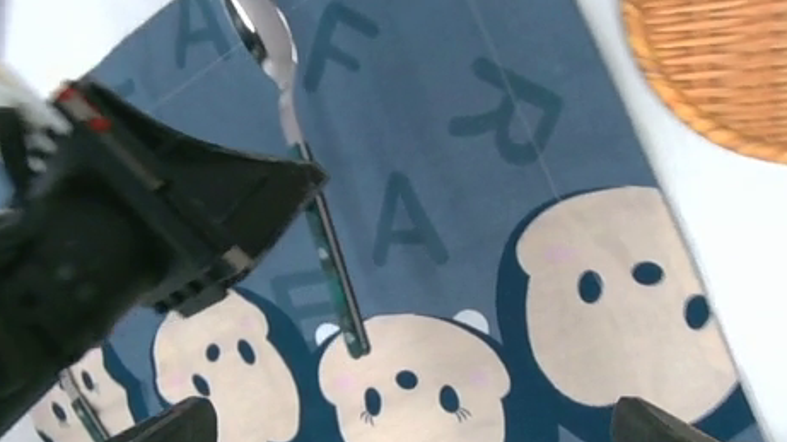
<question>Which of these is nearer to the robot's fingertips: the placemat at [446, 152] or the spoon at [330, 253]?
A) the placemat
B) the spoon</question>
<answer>B) the spoon</answer>
